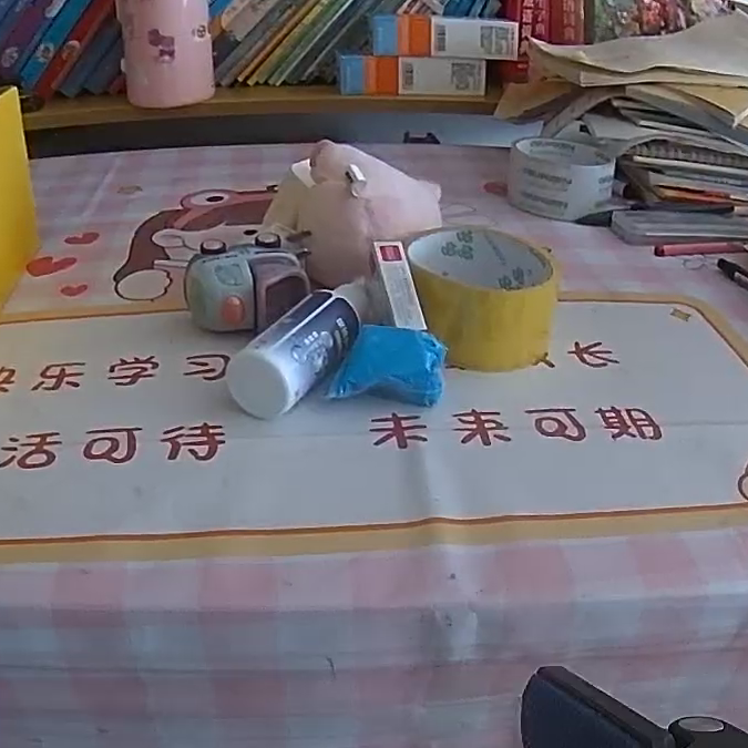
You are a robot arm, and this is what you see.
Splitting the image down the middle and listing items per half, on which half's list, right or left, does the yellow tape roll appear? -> Right
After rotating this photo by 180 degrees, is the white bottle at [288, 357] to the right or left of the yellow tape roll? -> Right
